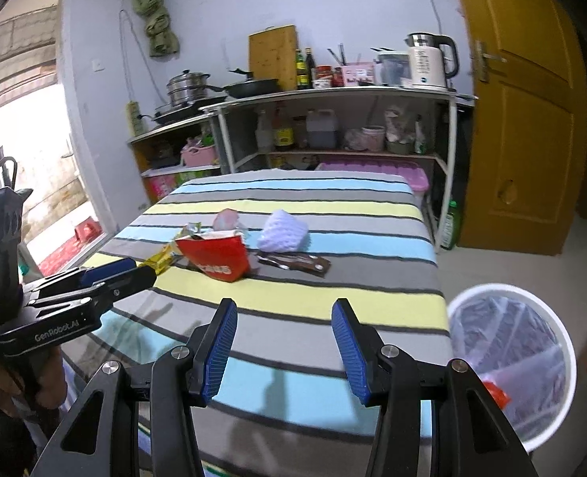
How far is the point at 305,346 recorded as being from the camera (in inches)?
7.74

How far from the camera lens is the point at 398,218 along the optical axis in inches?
13.87

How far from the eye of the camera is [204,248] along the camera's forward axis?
263 mm

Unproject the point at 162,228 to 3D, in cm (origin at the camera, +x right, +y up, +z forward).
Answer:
(-25.2, 2.0, 42.3)

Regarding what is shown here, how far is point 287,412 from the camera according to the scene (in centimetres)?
14.6

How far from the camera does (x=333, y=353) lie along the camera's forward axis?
18.8cm

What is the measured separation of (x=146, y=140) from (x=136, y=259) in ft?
4.386

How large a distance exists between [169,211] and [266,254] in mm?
319

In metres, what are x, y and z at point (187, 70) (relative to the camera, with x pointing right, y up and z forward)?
(-0.599, 0.981, 1.077)

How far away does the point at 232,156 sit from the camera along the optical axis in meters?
1.138

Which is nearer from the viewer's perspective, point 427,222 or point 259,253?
point 259,253

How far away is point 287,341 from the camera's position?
203 mm

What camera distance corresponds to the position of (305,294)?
25.0 centimetres

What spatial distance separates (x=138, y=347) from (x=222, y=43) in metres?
1.710

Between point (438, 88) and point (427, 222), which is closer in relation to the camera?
point (438, 88)

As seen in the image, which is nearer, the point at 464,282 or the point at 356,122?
the point at 464,282

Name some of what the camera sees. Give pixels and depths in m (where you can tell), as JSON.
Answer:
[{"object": "window", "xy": [26, 176]}, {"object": "green bottle", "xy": [452, 225], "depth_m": 0.956}, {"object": "yellow wrapper", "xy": [161, 259], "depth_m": 0.303}, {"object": "pale purple crumpled bag", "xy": [284, 231], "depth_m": 0.288}, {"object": "pink wrapper", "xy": [227, 220], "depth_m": 0.350}, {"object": "brown wrapper", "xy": [296, 262], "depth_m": 0.285}]

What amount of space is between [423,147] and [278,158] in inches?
32.40
